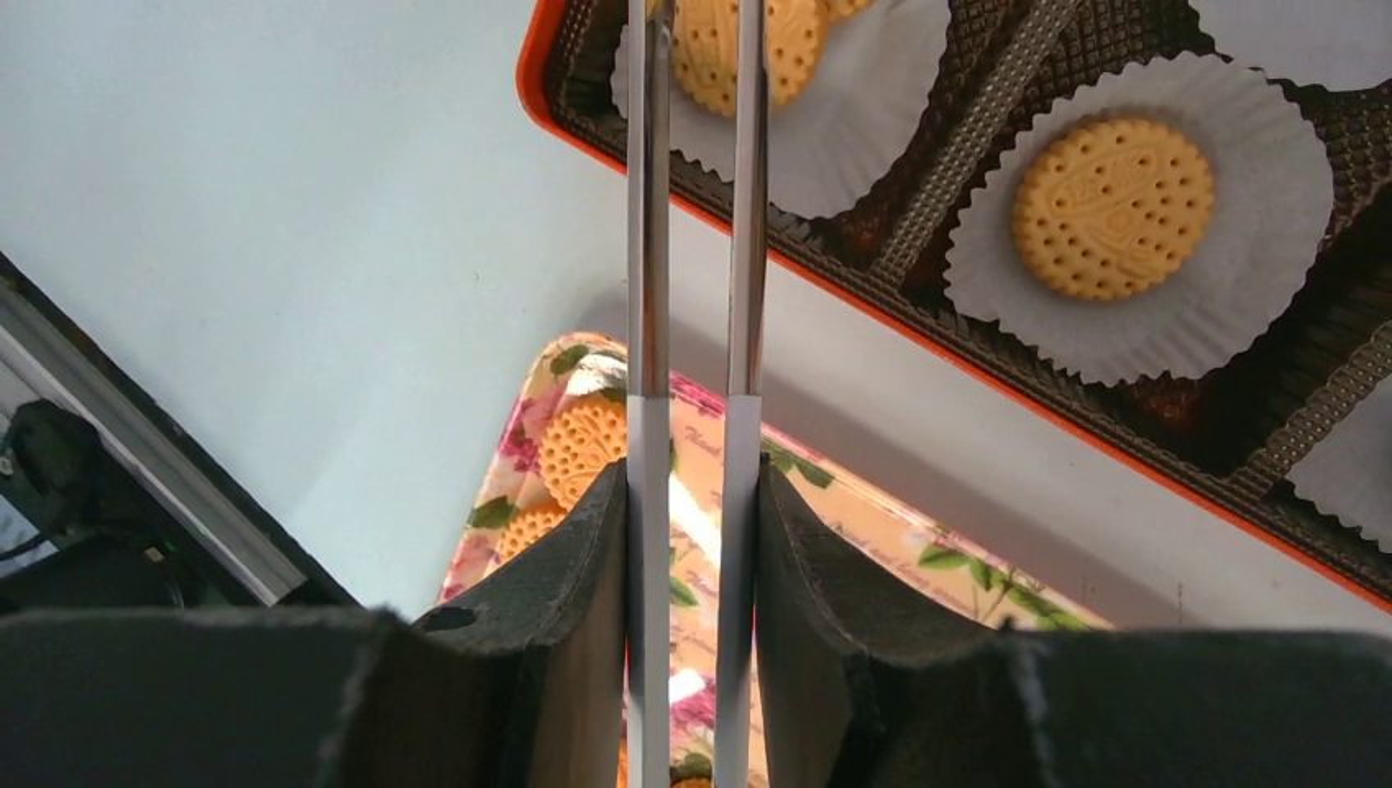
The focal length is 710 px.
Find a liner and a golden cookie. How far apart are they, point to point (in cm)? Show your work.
Liner: pixel (1181, 327), depth ~ 19.0 cm
Golden cookie: pixel (1113, 197), depth ~ 18.5 cm
Offset across the image ~ 4.0 cm
Depth offset = 19.0 - 18.5 = 0.5 cm
Distance = sqrt(offset across the image**2 + depth offset**2) = sqrt(4.0**2 + 0.5**2) = 4.0 cm
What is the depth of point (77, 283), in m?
0.321
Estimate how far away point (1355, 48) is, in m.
0.165
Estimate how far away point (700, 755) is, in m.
0.300
